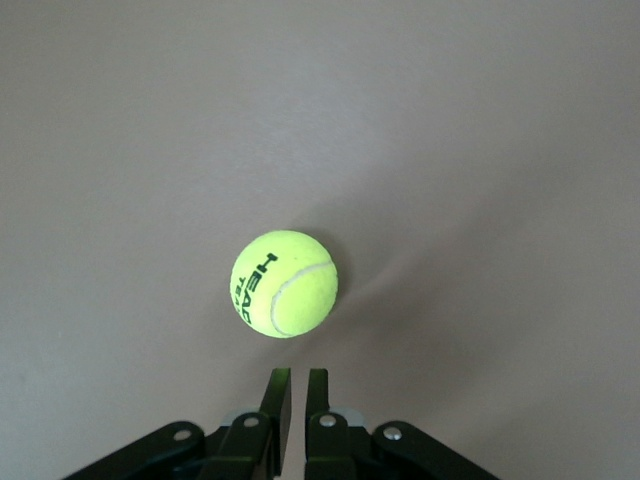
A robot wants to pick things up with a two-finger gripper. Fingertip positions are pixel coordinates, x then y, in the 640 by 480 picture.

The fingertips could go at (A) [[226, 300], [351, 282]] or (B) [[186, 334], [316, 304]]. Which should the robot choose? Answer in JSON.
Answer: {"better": "A", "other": "finger_hits_object"}

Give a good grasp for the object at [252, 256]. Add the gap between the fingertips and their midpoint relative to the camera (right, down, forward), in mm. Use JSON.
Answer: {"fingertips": [[225, 246], [347, 314]], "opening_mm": 87, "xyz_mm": [-23, 23, 243]}

